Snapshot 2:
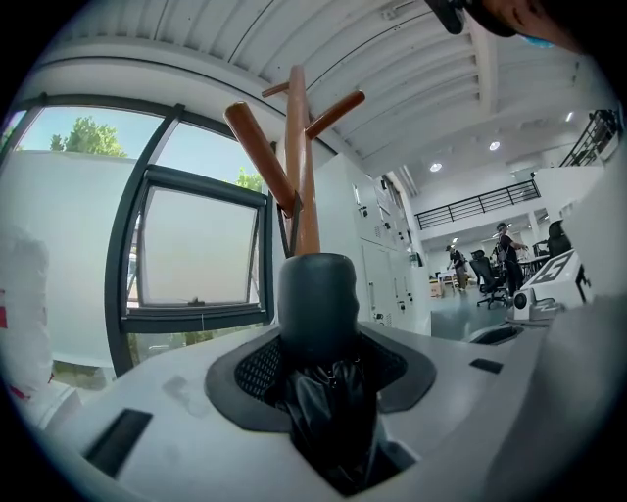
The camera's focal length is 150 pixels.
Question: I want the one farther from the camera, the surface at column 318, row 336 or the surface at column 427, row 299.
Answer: The surface at column 427, row 299 is deeper.

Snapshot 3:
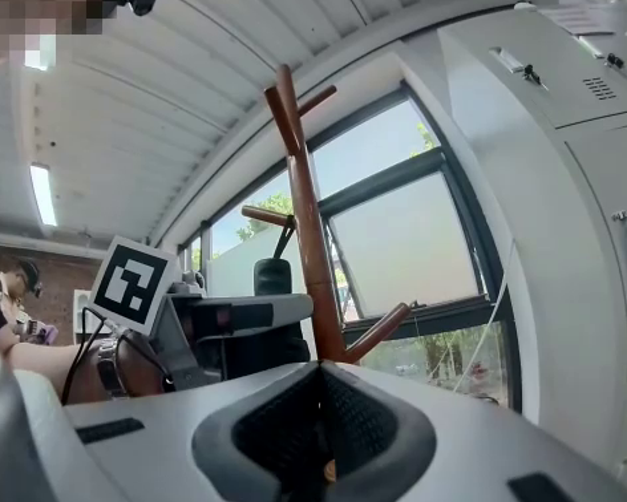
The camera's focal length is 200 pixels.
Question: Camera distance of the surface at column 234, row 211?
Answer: It's about 215.1 centimeters away.

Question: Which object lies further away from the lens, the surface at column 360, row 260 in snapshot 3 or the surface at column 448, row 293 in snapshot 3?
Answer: Looks like the surface at column 360, row 260 in snapshot 3.

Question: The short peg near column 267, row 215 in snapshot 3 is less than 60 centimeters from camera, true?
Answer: yes

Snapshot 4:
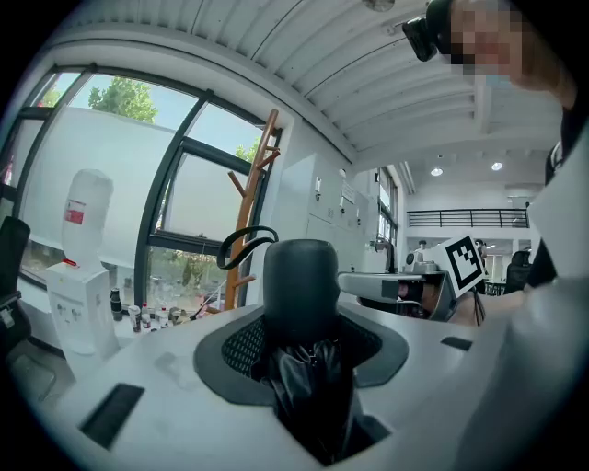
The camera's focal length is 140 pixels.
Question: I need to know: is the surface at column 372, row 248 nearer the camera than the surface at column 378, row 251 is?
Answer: yes

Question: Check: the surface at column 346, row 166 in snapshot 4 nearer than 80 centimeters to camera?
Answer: no

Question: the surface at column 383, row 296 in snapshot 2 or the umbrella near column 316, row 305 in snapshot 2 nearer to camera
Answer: The umbrella near column 316, row 305 in snapshot 2 sits closer.

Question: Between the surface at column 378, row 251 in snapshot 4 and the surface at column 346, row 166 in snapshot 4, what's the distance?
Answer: It's about 184.4 centimeters.

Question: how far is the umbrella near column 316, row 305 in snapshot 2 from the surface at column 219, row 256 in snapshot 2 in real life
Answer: Close to 110.8 centimeters.

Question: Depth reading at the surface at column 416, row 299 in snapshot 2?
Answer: The surface at column 416, row 299 in snapshot 2 sits about 109.8 centimeters away.

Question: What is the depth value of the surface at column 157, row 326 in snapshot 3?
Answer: It's about 12.2 centimeters away.

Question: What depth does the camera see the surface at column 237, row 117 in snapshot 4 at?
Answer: 124.5 centimeters, roughly.

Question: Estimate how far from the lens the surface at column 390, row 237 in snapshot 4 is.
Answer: 478.1 centimeters.

